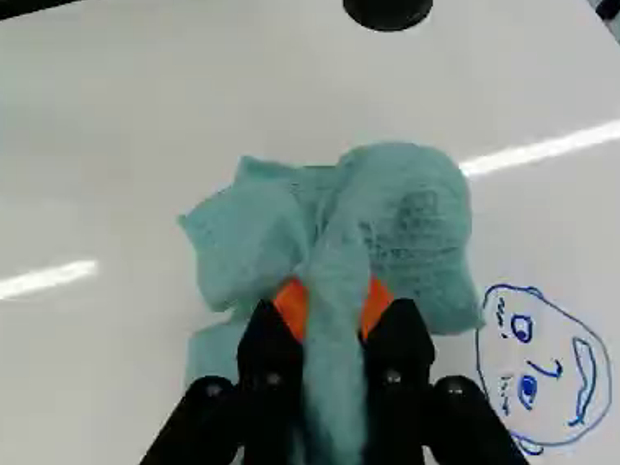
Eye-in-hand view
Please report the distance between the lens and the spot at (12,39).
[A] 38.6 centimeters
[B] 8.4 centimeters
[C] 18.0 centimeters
A
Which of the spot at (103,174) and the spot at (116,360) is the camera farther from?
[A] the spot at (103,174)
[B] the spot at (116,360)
A
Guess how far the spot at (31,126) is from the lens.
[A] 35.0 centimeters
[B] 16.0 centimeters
A
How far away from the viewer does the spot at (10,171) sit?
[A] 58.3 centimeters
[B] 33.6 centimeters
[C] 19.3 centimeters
B
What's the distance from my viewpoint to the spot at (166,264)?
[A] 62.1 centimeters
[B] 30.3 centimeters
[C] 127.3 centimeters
B
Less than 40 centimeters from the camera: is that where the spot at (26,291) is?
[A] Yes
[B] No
A
